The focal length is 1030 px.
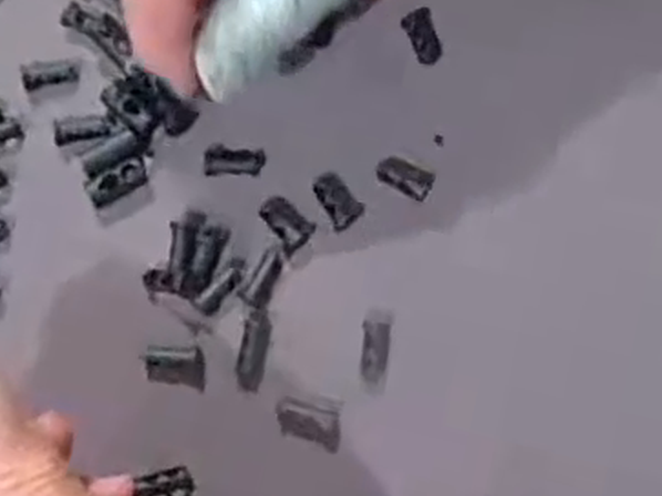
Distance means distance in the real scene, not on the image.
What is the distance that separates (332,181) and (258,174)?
0.075 feet

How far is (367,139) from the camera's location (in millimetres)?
315

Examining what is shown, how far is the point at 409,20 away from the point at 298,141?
52mm

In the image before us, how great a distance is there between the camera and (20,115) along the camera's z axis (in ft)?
1.030

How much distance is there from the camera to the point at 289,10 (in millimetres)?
261

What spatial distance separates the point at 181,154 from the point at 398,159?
66 mm

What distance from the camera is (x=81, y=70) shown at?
31.8cm

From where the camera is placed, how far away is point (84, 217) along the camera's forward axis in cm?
30.9

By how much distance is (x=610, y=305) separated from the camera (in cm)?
30.4

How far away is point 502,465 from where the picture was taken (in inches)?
11.67

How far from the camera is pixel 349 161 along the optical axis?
312 millimetres

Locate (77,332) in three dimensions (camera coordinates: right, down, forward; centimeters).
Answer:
(-7.5, 2.5, 30.1)

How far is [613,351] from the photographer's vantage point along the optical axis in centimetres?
30.2

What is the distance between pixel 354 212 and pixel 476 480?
86 mm

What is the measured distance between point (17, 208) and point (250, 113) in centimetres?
7.7

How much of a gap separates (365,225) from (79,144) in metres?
0.090

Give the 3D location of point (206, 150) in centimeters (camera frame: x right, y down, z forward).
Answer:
(-3.8, -3.0, 31.1)

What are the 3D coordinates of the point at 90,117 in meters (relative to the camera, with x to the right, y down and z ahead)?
(-0.074, -0.040, 0.313)
